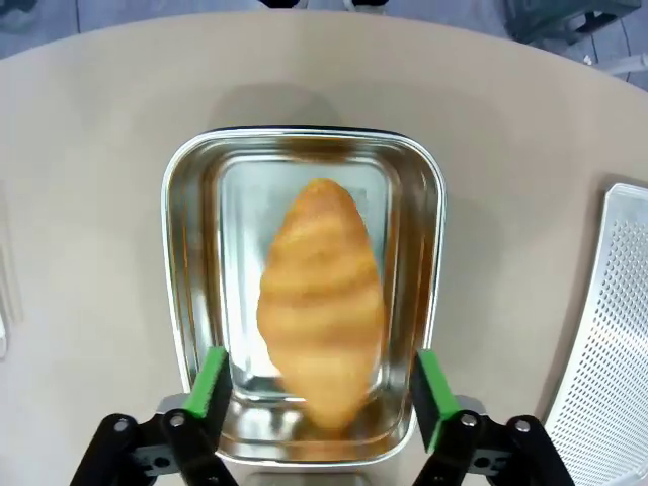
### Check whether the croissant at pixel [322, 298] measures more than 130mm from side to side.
no

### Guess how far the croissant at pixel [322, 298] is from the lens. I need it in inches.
6.9in

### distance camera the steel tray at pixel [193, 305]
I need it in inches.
7.3in

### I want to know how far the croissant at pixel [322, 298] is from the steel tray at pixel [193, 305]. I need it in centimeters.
7.1cm

